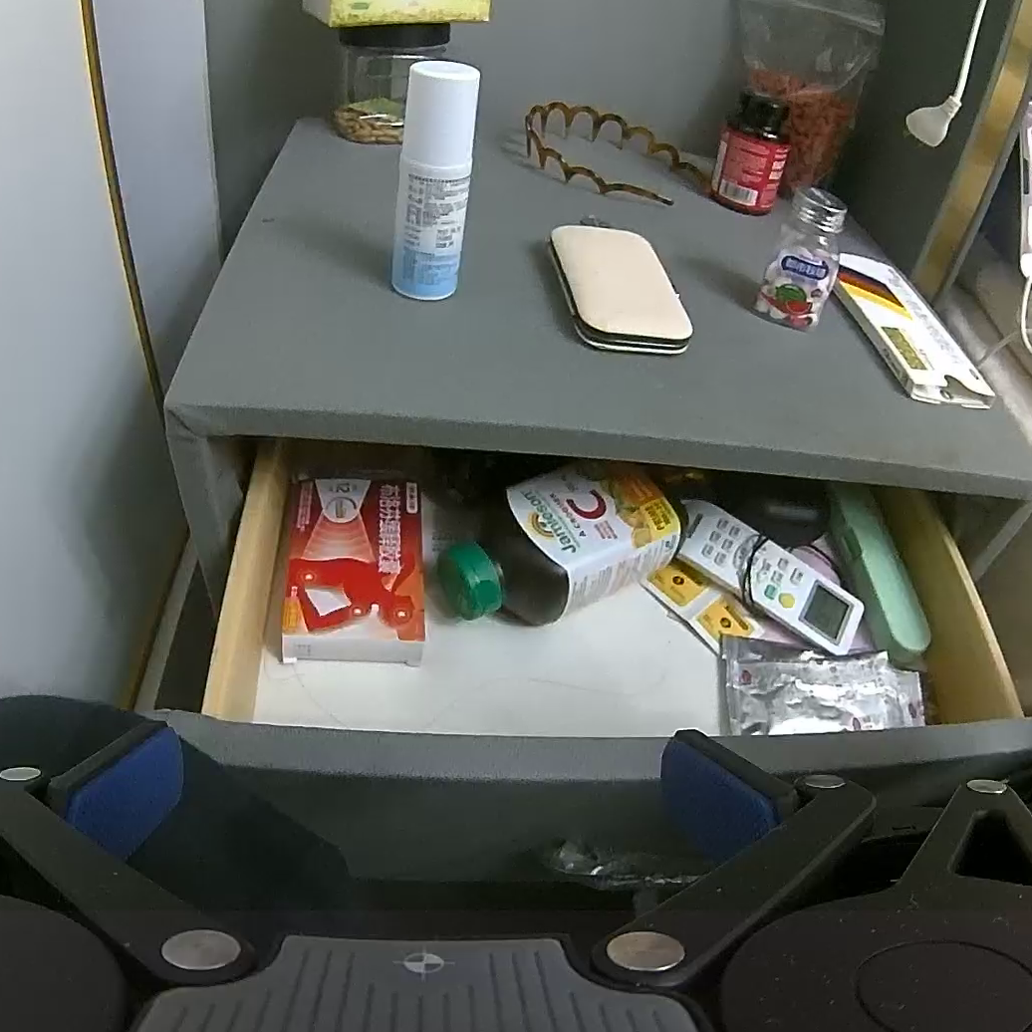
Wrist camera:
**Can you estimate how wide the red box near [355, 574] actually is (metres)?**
0.075 m

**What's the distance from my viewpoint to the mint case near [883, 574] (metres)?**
0.428 m

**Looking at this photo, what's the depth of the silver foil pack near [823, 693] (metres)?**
0.386 m

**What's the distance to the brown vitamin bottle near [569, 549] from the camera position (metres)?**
0.383 m

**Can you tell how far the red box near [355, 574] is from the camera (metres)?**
0.406 m

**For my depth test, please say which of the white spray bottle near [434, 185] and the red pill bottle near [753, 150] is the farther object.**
The red pill bottle

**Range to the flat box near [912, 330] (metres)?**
0.402 m

